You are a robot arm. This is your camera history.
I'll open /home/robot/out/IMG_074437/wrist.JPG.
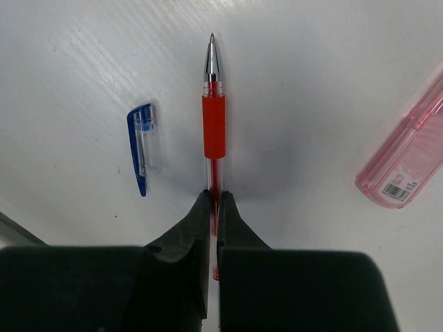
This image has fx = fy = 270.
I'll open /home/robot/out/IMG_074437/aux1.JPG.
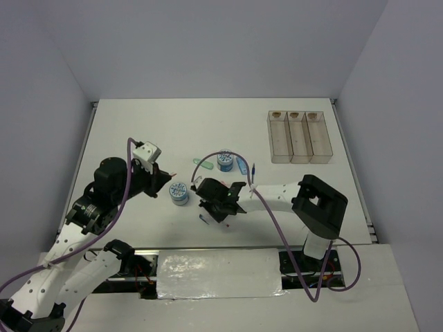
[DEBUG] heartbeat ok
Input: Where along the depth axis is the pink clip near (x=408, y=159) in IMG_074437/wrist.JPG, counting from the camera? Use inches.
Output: 4.9
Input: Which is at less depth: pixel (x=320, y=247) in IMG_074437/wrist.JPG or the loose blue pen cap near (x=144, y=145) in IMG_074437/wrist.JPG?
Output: loose blue pen cap near (x=144, y=145) in IMG_074437/wrist.JPG
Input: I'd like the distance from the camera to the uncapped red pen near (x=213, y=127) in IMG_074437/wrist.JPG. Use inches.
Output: 4.8
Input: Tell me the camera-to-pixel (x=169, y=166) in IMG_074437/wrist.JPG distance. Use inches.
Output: 5.6
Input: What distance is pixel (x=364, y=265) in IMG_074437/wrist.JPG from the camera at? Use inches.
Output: 1.3
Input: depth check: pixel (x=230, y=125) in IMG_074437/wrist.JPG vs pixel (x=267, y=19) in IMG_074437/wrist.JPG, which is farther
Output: pixel (x=230, y=125) in IMG_074437/wrist.JPG
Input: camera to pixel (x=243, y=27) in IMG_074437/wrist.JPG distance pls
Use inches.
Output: 4.4
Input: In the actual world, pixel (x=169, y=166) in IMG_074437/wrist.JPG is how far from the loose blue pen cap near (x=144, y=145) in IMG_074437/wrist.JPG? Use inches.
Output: 0.7
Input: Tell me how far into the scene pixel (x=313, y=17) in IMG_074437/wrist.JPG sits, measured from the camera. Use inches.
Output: 4.3
